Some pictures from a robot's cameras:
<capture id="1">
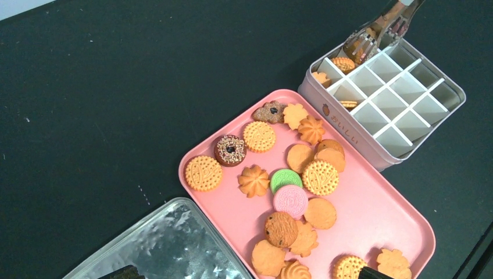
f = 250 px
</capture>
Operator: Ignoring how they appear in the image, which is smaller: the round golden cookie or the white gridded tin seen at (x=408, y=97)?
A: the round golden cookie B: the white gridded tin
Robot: A
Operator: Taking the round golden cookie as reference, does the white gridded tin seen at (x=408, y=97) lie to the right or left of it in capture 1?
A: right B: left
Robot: A
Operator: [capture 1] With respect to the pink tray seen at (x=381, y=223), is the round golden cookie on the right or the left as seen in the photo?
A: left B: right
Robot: A
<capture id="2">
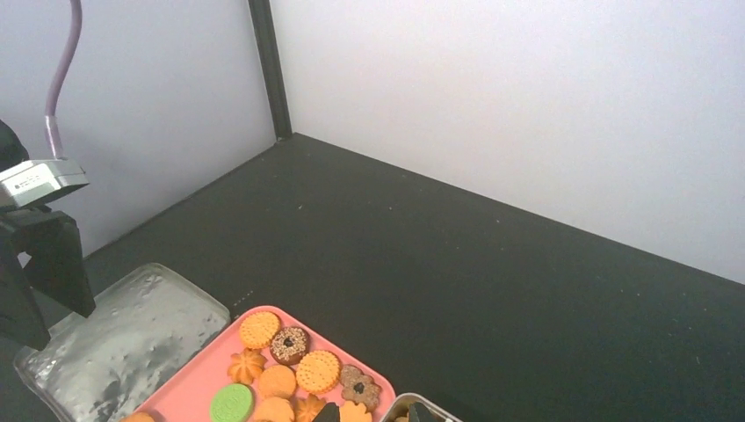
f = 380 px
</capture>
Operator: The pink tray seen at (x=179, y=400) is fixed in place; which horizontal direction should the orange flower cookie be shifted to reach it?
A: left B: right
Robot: A
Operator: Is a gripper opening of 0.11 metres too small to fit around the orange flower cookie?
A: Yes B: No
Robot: B
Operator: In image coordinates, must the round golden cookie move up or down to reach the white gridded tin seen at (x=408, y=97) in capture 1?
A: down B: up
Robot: B
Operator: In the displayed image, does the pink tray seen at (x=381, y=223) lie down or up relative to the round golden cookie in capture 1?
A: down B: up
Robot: A
